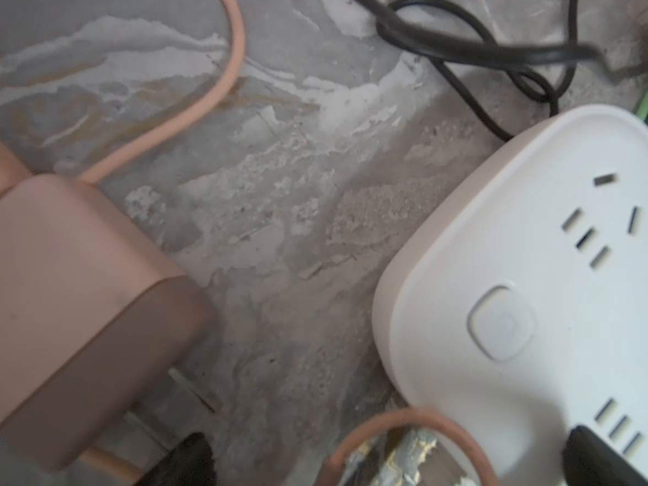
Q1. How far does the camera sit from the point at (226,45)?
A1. Around 4.5 inches.

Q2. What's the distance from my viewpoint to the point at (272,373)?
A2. Around 4.5 inches.

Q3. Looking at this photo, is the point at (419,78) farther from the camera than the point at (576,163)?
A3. Yep.

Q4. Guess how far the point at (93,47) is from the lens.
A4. Around 4.4 inches.

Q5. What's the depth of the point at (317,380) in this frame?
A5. Around 4.6 inches.

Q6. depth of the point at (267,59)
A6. Around 4.5 inches.

